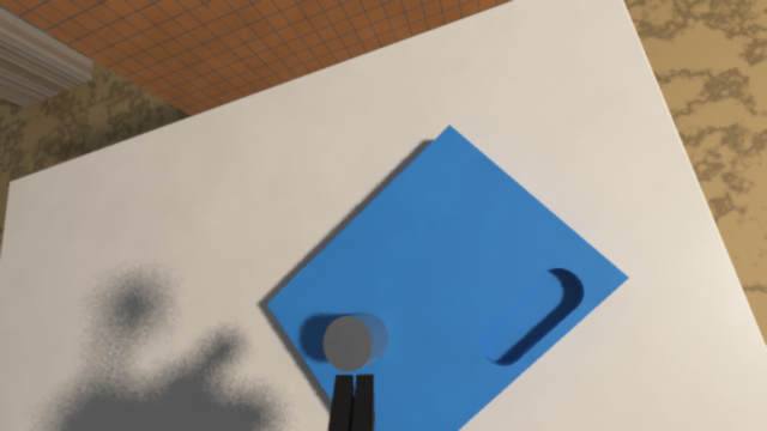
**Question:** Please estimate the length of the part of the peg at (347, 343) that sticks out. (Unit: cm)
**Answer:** 3.6

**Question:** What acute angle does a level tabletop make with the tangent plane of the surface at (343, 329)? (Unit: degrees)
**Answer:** 0

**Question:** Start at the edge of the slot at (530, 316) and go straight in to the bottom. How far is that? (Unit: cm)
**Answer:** 1.1

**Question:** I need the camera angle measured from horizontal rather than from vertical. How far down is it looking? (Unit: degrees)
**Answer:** 69

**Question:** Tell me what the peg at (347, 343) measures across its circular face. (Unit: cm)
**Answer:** 3.5

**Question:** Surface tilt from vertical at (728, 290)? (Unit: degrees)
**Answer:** 90

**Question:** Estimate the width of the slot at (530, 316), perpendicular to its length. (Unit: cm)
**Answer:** 2.8

